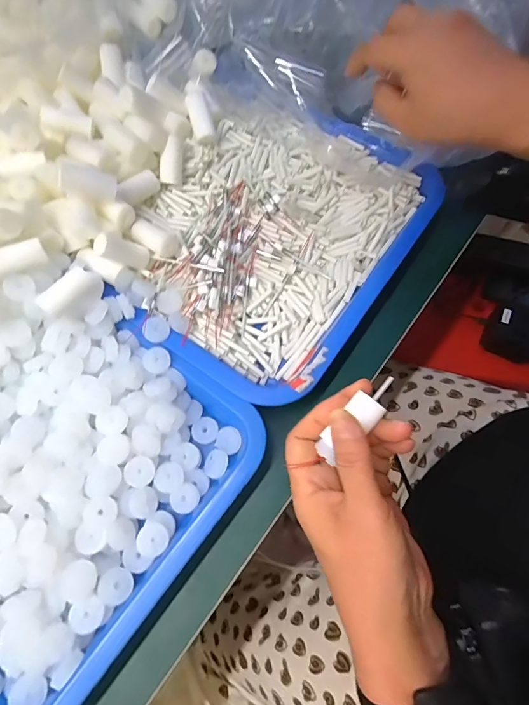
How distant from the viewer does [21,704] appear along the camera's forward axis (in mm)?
239

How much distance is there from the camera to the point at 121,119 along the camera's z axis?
0.348 metres

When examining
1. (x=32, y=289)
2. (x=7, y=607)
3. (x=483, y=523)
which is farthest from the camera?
(x=483, y=523)

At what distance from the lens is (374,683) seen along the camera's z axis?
7.79 inches

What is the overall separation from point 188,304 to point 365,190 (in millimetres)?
202

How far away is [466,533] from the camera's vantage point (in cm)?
36.4

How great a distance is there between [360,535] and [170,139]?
0.342 meters

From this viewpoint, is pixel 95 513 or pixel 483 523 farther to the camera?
pixel 483 523

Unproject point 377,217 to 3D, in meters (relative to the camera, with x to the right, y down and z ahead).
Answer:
(0.104, -0.125, 0.358)

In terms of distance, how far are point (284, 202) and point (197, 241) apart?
90 millimetres

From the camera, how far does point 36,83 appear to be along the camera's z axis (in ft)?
1.137

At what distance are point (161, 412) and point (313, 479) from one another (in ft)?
0.399

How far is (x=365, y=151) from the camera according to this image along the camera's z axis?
39.3 cm

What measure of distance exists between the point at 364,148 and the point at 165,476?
0.363 meters

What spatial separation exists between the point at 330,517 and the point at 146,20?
47.1 cm

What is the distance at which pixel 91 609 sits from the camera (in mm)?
247

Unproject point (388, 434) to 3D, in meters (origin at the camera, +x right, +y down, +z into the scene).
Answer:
(0.076, 0.050, 0.235)

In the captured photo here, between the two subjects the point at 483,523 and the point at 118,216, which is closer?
the point at 118,216

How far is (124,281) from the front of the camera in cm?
32.2

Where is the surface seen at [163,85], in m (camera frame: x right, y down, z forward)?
(-0.094, -0.247, 0.357)

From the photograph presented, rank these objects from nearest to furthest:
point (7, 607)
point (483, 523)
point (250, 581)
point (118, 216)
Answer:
point (7, 607), point (118, 216), point (483, 523), point (250, 581)

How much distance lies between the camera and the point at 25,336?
29.1 cm

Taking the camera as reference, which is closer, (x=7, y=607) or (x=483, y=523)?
(x=7, y=607)
